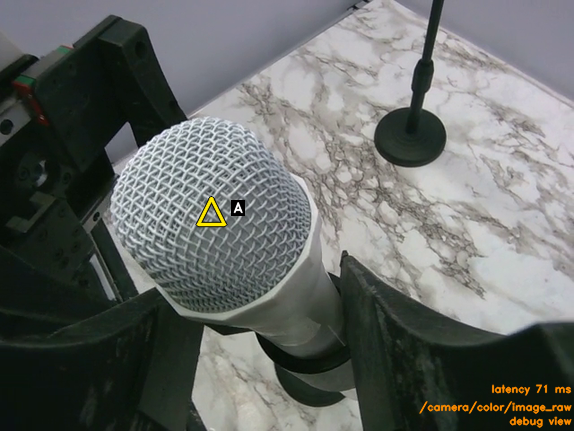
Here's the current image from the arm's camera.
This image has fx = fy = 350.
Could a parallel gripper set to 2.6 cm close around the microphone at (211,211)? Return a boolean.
False

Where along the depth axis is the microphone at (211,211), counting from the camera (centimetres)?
8.3 cm

